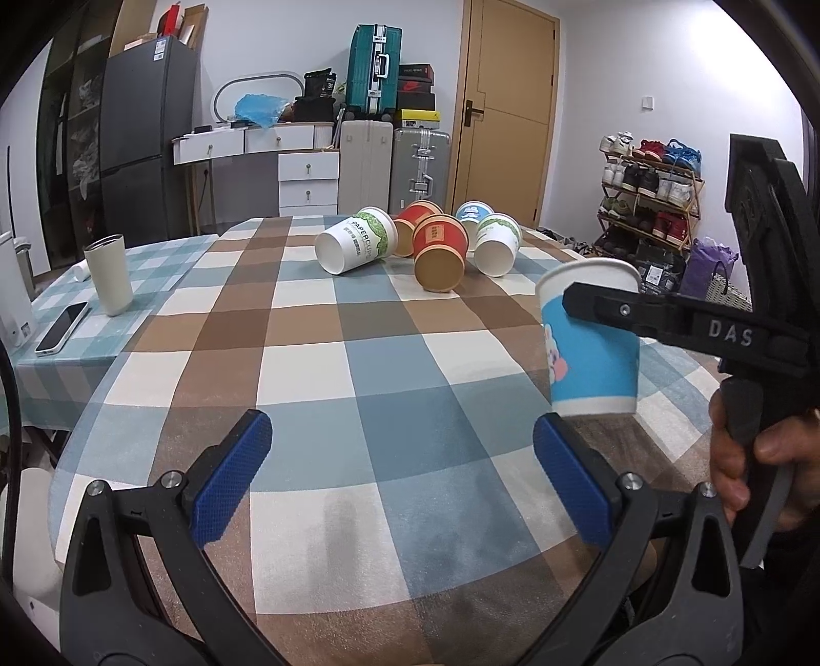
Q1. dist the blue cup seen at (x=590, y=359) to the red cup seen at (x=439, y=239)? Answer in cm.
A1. My estimate is 23.3 cm.

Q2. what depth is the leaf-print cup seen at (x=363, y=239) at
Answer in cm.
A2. About 36.7 cm from the camera.

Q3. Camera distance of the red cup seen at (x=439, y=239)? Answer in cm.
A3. Close to 34.1 cm.

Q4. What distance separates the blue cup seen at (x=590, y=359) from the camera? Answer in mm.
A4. Roughly 145 mm.

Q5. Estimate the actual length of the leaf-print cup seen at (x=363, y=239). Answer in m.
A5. About 0.105 m, I think.

